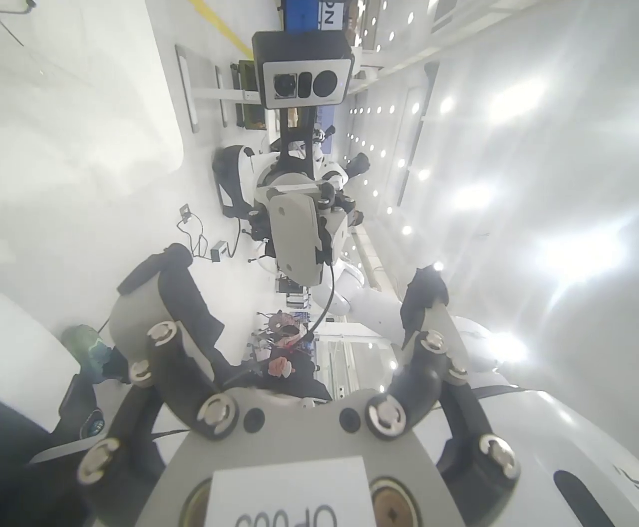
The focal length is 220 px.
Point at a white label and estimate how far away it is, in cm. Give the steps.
Location: (327, 493)
Edge pixels: (210, 491), (369, 491)
Apparent size = 369 - 210 = 159 px
Real size: about 3.5 cm
Depth = focal length * real size / apparent size = 220 * 3.5 / 159 = 4.8 cm
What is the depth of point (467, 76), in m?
4.352
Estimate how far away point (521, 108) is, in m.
3.490
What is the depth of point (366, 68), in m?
5.882
